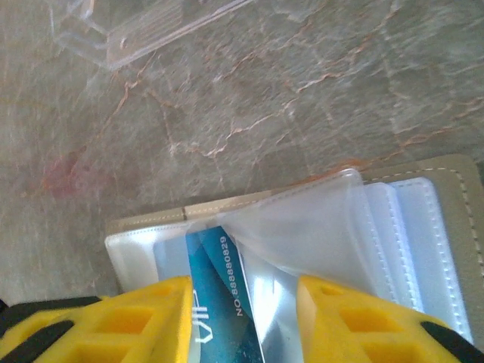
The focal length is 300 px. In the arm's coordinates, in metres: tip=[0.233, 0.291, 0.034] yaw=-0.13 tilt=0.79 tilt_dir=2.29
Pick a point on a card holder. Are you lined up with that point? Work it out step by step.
Card holder: at (333, 227)
Where the gripper would land, going straight down: (256, 285)
Gap right in the picture: about 0.025 m
Gap up in the picture: about 0.020 m
Picture right, in the arm's axes = (cos(yaw), sin(yaw)) = (cos(-0.13), sin(-0.13)) = (0.992, -0.130)
Picture up, in the arm's axes = (-sin(yaw), cos(yaw)) = (0.130, 0.992)
Move = gap right * picture right + gap up * picture up = 0.025 * (0.992, -0.130) + 0.020 * (0.130, 0.992) = (0.027, 0.017) m
Goal = tip + move = (0.233, 0.291) + (0.027, 0.017) = (0.260, 0.308) m
Length of the move = sqrt(0.027^2 + 0.017^2) = 0.032 m
Lined up (within 0.02 m)? 0.032 >= 0.02, so no
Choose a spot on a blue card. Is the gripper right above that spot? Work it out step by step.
Blue card: at (219, 291)
Where the gripper would land, going straight down: (256, 285)
Gap right in the picture: about -0.015 m
Gap up in the picture: about -0.004 m
Picture right, in the arm's axes = (cos(yaw), sin(yaw)) = (cos(-0.13), sin(-0.13)) = (0.992, -0.130)
Picture up, in the arm's axes = (-sin(yaw), cos(yaw)) = (0.130, 0.992)
Move = gap right * picture right + gap up * picture up = -0.015 * (0.992, -0.130) + (-0.004) * (0.130, 0.992) = (-0.015, -0.002) m
Goal = tip + move = (0.233, 0.291) + (-0.015, -0.002) = (0.218, 0.289) m
Length of the move = sqrt((-0.015)^2 + (-0.002)^2) = 0.015 m
Lined up (within 0.02 m)? 0.015 < 0.02, so yes
